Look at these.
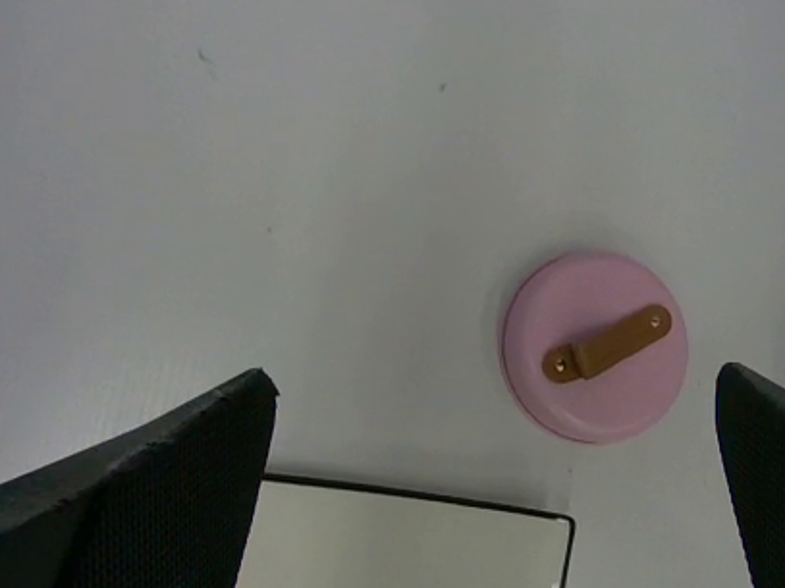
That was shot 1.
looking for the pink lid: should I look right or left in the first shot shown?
Right
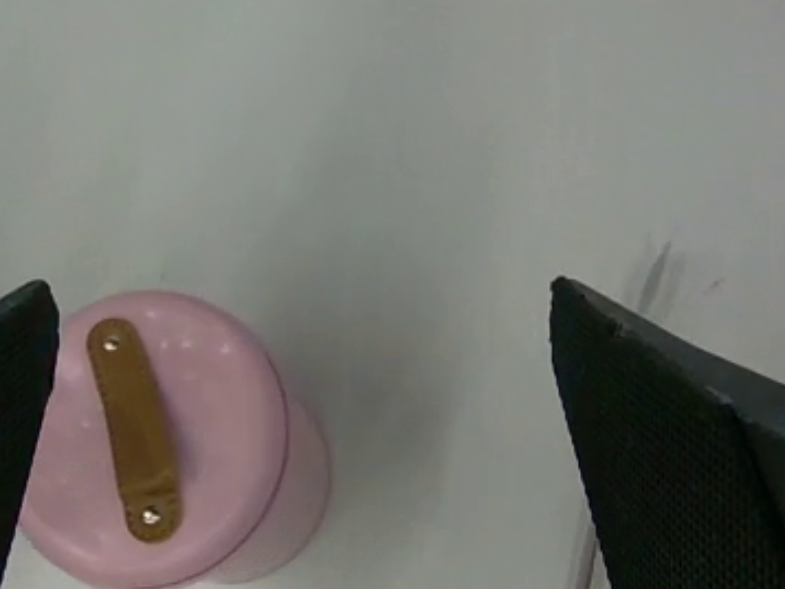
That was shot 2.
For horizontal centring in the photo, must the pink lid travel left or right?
Right
